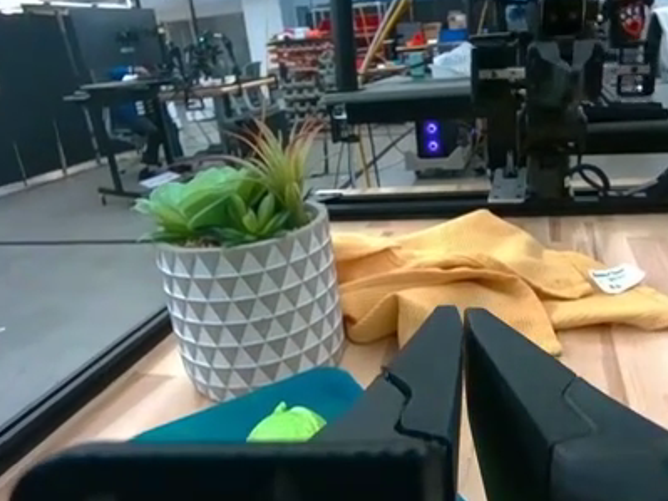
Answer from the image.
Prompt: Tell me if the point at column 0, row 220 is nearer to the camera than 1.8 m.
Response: no

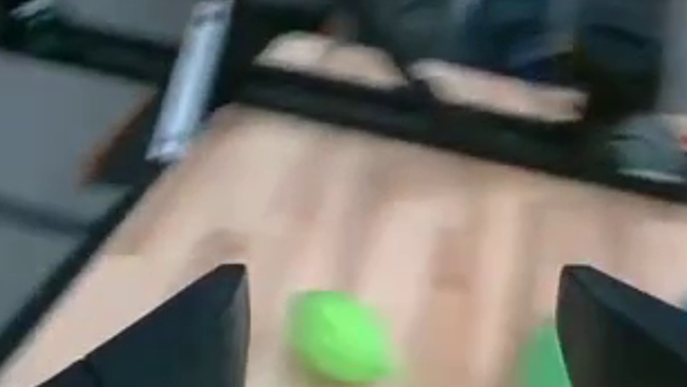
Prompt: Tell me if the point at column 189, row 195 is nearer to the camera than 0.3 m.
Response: no

